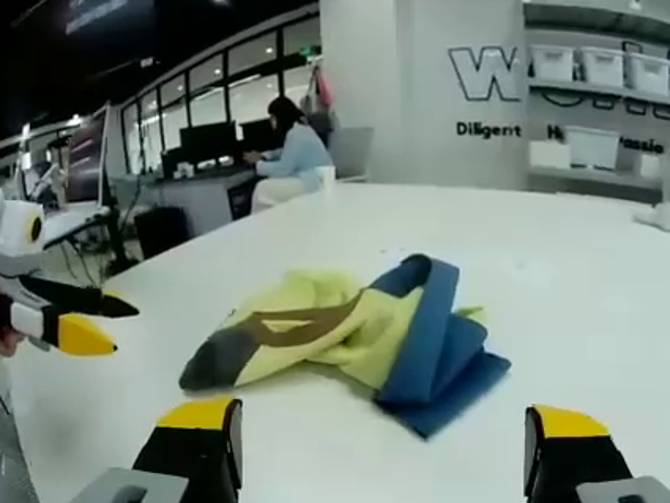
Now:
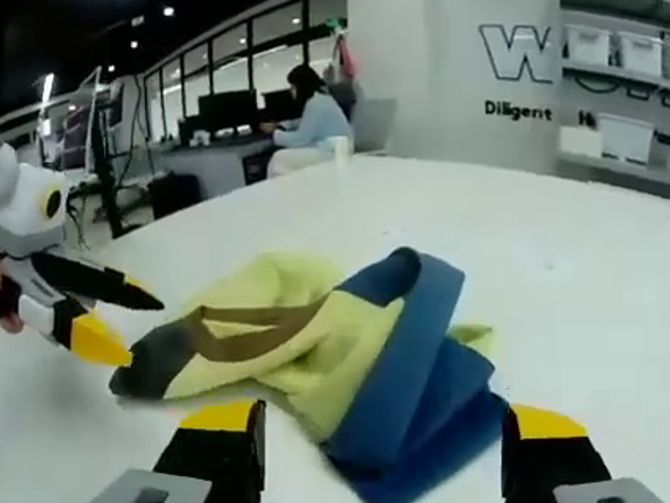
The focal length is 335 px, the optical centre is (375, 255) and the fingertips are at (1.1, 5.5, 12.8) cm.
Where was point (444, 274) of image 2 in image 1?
[446, 270]
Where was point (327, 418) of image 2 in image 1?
[373, 376]
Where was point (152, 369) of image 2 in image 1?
[224, 362]
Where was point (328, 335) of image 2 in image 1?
[366, 320]
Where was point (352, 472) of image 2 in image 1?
[397, 409]
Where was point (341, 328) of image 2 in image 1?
[377, 314]
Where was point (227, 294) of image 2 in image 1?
[275, 301]
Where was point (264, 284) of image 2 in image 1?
[302, 291]
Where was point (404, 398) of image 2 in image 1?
[429, 357]
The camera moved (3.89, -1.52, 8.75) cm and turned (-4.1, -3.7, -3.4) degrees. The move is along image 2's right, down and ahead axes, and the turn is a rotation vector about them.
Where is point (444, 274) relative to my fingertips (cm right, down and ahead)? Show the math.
Match in image 1: (446, 270)
Lens distortion: small
With the camera's turn undone = (446, 270) rotated by (4.1, 3.7, 3.4) degrees = (469, 251)
Parallax in x = 469 - 444 = 25 px
Pixels from centre = 469 - 375 = 94 px
Depth = (focal length * move right - pixels from centre * move ahead) / parallax = (335 * 3.89 - 94 * 8.75) / 25 = (1303.15 - 822.5) / 25 = 480.65 / 25 = 19.2 cm
Right of the camera = (x - centre x) * depth / focal length = (444 - 375) * 19.2 / 335 = 4.0 cm
Down from the camera = (y - centre y) * depth / focal length = (274 - 255) * 19.2 / 335 = 1.1 cm
From the fingertips = (right, down, depth) - fingertips = (4.0, 1.1, 19.2) - (1.1, 5.5, 12.8) = (2.9, -4.4, 6.4) cm
Between the fingers? no
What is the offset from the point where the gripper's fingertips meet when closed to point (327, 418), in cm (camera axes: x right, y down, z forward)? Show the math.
Match in image 1: (373, 376)
Lens distortion: too large to triangulate
Estimated depth ≈ 17.1 cm
Right of the camera ≈ -2.7 cm
Down from the camera ≈ 9.2 cm
From the fingertips = (right, down, depth) - fingertips = (-2.7, 9.2, 17.1) - (1.1, 5.5, 12.8) = (-3.8, 3.7, 4.3) cm
Between the fingers? no
